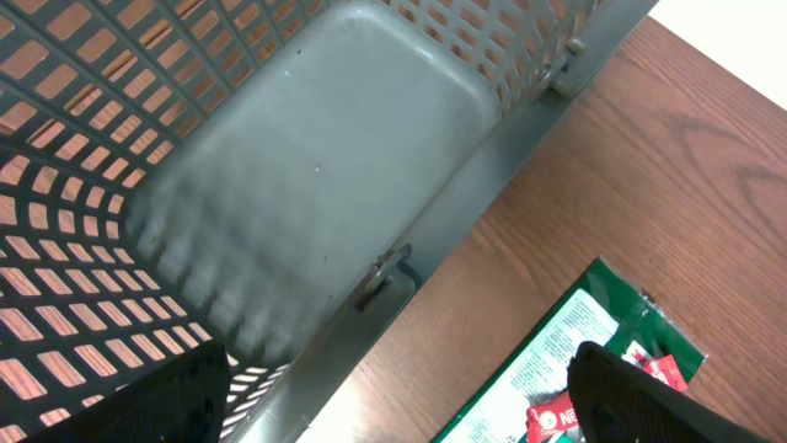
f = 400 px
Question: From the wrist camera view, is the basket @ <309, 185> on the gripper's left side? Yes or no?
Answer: yes

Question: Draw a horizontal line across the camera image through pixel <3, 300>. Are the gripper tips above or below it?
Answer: below

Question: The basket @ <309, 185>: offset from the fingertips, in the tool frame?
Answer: left: 8.9 cm, down: 7.4 cm, forward: 31.5 cm

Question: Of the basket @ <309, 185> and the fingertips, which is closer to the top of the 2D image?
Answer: the basket @ <309, 185>

